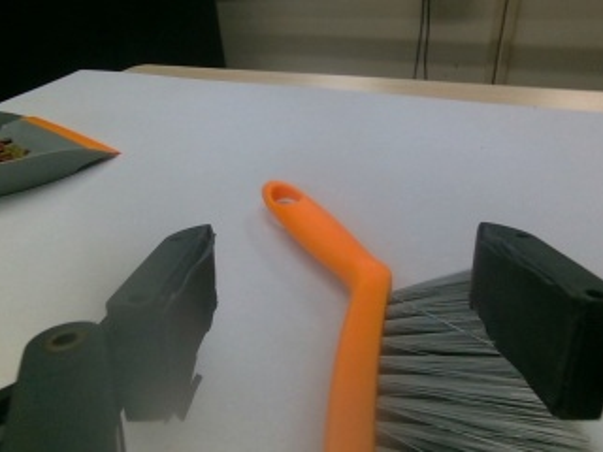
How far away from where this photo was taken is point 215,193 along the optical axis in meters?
0.281

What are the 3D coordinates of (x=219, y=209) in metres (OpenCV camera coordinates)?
(-0.052, -0.010, 0.264)

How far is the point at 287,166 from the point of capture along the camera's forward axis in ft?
0.980

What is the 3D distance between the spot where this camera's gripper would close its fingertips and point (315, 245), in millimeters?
99

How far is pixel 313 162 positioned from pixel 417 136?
84mm

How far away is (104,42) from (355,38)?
785 millimetres

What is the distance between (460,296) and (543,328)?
0.373 feet

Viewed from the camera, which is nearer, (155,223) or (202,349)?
(202,349)

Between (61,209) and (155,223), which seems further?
(61,209)

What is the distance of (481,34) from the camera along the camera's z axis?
48.97 inches

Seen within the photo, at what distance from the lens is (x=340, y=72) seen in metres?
1.464

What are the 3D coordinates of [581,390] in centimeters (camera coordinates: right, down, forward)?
(4.7, 2.8, 6.8)

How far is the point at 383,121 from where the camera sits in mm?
342

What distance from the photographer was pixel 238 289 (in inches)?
8.07

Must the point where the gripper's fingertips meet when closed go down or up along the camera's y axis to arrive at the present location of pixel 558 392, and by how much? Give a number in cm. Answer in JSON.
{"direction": "down", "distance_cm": 2.3}

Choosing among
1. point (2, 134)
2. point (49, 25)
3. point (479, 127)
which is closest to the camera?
point (479, 127)

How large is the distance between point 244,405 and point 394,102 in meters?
0.300

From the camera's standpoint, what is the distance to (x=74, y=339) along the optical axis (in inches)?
2.54

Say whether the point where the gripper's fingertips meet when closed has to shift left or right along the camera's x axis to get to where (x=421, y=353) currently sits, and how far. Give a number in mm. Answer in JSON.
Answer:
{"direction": "right", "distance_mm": 38}

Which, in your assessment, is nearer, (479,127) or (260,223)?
(260,223)

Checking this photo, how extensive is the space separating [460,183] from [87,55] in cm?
99.2

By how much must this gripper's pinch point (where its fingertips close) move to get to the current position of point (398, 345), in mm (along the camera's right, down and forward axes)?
(29, 42, 53)

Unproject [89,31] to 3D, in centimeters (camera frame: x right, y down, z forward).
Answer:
(-49.2, -45.4, 94.9)

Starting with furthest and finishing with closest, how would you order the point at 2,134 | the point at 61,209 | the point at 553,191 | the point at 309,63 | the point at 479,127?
1. the point at 309,63
2. the point at 2,134
3. the point at 479,127
4. the point at 61,209
5. the point at 553,191

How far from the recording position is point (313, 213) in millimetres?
226

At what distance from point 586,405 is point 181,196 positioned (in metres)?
0.255

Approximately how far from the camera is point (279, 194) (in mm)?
253
